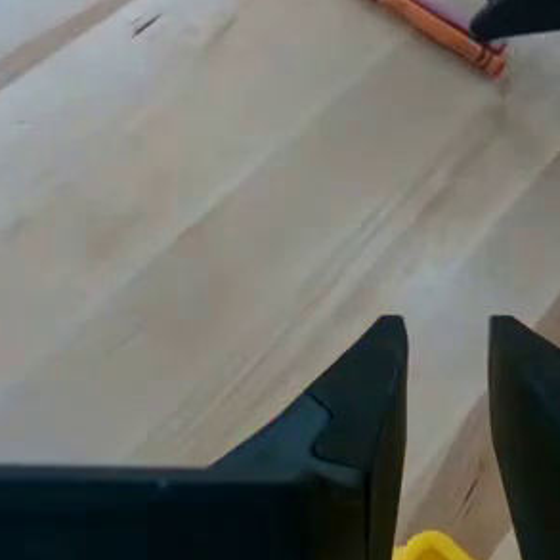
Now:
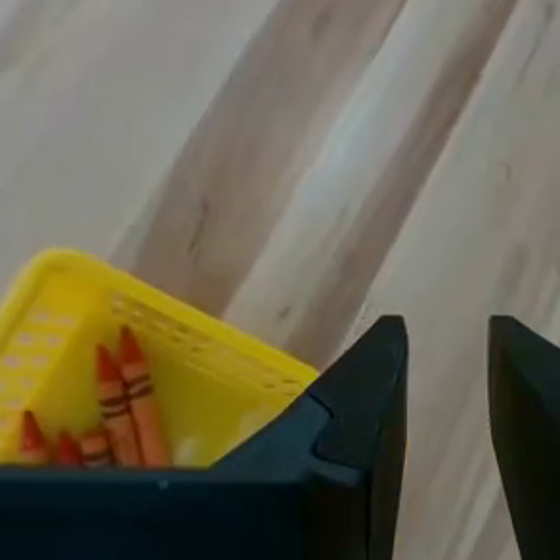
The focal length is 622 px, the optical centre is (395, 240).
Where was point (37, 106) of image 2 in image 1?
hidden
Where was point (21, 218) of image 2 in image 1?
hidden
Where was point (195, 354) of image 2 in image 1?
out of view
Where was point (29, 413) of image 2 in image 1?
out of view
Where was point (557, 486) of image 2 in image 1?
on the gripper
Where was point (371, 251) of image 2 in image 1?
out of view
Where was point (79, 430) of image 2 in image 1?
out of view
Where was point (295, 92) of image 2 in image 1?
out of view
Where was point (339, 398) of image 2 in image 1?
on the gripper
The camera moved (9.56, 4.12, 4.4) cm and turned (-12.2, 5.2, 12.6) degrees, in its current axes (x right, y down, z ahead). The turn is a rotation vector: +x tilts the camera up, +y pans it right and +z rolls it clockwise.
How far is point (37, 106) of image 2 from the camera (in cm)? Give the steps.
Same point in image 1: hidden, so can't triangulate
Depth by eye ≈ 21.3 cm
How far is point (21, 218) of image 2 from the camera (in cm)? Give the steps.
Same point in image 1: hidden, so can't triangulate
Depth by eye ≈ 20.8 cm
